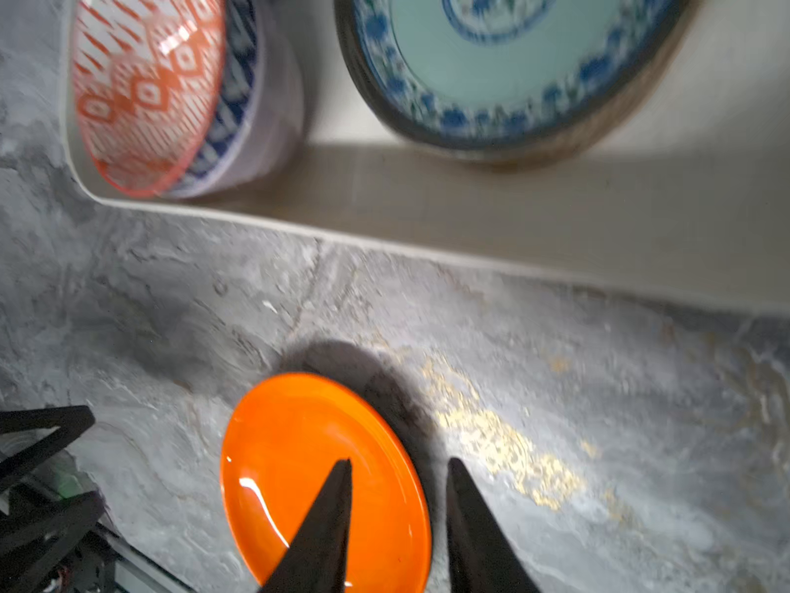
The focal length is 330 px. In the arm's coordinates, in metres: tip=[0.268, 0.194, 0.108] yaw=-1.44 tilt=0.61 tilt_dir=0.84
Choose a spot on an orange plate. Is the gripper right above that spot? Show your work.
Orange plate: at (300, 423)
Going straight down, the gripper lands at: (467, 382)
Gap right in the image ≈ -0.107 m
Gap up in the image ≈ -0.034 m
Image right, in the arm's axes = (cos(yaw), sin(yaw)) = (cos(-1.44), sin(-1.44)) = (0.130, -0.991)
Image up, in the arm's axes = (-sin(yaw), cos(yaw)) = (0.991, 0.130)
Move = gap right × image right + gap up × image up = -0.107 × (0.130, -0.991) + (-0.034) × (0.991, 0.130) = (-0.048, 0.102) m
Goal = tip + move = (0.268, 0.194) + (-0.048, 0.102) = (0.220, 0.296) m
Distance to move = √((-0.048)² + 0.102²) = 0.113 m
Lined up (within 0.02 m)? 0.113 ≥ 0.02, so no
